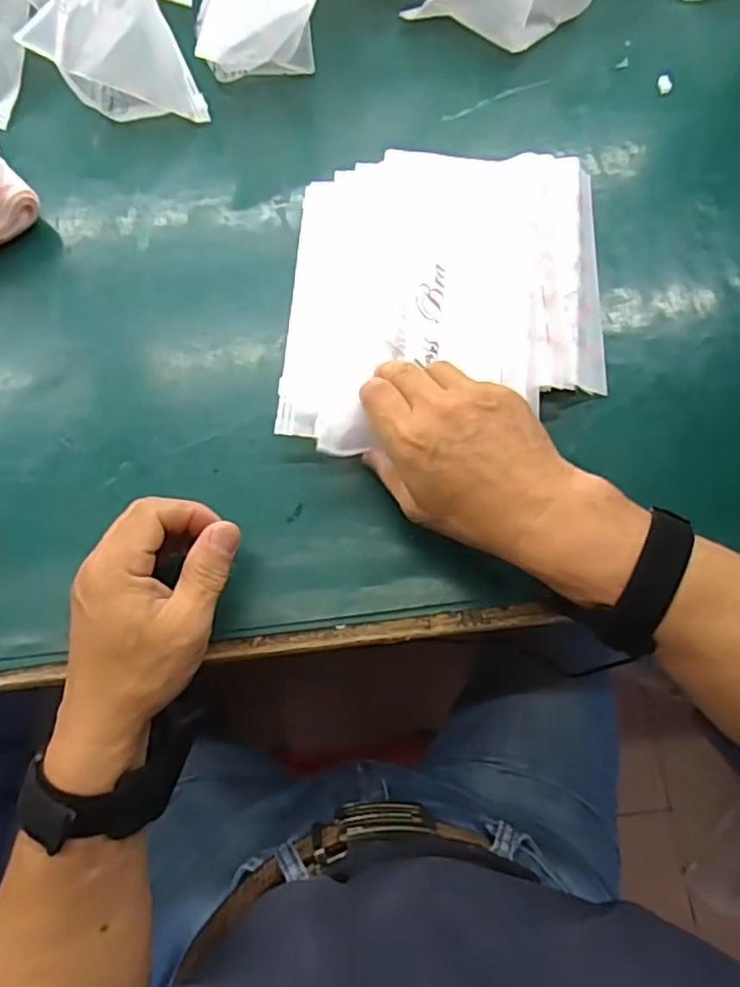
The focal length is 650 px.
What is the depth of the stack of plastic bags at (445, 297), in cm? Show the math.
Edges: (289, 309), (601, 309)
True size ~ 21.7 cm
Size in the image = 601 - 289 = 312 px
Distance from the camera = focal length * true size / size in the image = 650 * 21.7 / 312 = 45.2 cm
